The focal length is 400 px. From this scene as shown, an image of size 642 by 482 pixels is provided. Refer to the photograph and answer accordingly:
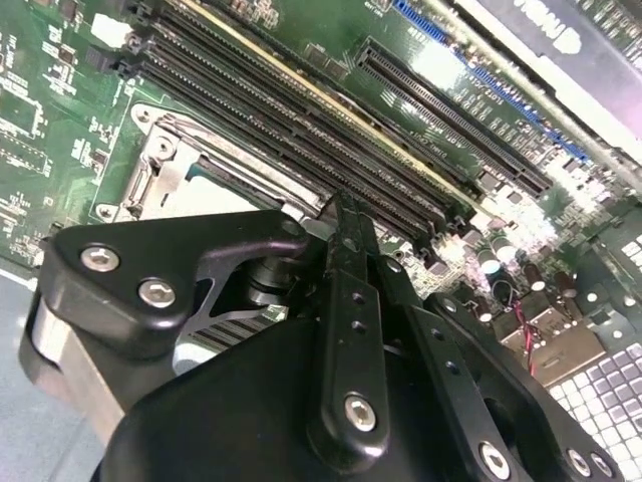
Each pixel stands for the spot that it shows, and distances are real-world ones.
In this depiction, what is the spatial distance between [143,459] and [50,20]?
0.157 meters

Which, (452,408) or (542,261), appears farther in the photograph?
(542,261)

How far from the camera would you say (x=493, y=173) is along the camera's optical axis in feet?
0.528

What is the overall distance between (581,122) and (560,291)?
0.131 meters

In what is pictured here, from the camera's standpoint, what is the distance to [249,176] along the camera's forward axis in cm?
16.7

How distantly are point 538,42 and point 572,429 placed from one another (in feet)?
0.256

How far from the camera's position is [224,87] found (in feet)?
0.482

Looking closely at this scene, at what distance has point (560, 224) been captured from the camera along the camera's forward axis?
173mm

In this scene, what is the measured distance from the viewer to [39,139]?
16.7cm

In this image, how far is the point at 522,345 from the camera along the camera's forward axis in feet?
0.645

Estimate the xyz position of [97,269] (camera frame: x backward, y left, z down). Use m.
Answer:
(-0.067, 0.038, 0.005)

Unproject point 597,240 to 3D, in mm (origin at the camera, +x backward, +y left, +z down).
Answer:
(-174, -123, 1)

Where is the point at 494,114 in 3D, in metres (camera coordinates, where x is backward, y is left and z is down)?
(-0.148, -0.065, -0.046)

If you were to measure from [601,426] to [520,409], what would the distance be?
102mm

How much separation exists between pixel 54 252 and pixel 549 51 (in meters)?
0.095

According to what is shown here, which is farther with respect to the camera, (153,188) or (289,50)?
(153,188)

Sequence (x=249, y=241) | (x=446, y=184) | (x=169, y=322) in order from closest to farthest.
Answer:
(x=169, y=322), (x=249, y=241), (x=446, y=184)

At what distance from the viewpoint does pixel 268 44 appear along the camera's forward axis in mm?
139

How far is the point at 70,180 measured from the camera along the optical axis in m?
0.178

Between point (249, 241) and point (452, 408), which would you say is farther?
point (249, 241)

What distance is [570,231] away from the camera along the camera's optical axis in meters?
0.175

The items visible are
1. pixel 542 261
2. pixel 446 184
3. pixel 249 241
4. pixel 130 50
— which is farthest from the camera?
pixel 542 261

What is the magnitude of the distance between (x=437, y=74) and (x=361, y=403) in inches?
4.74
